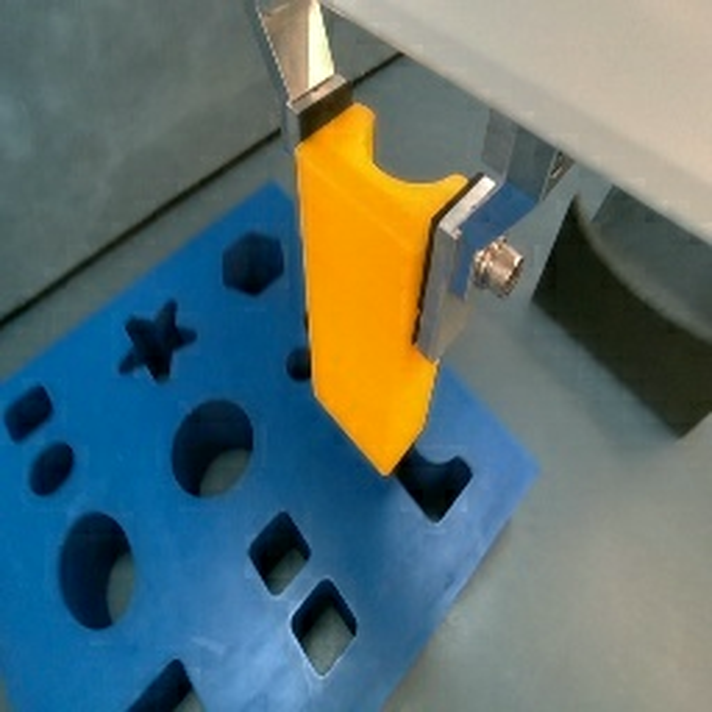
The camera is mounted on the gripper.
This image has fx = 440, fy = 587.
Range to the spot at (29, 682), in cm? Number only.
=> 18.4
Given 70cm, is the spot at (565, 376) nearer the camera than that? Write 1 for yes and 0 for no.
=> 1
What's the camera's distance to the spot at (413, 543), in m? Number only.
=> 0.207
